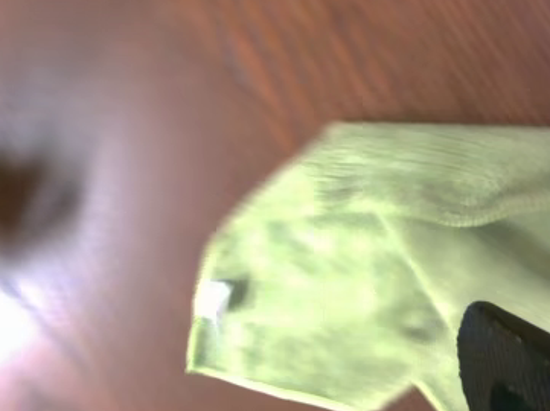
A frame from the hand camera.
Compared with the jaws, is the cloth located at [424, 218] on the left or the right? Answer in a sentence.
To reach the cloth located at [424, 218], the hand has to go right.
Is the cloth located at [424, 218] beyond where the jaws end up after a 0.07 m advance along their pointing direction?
yep
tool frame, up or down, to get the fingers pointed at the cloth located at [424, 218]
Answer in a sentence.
In the end effector's frame, pointing straight at the cloth located at [424, 218] requires the gripper to move down.
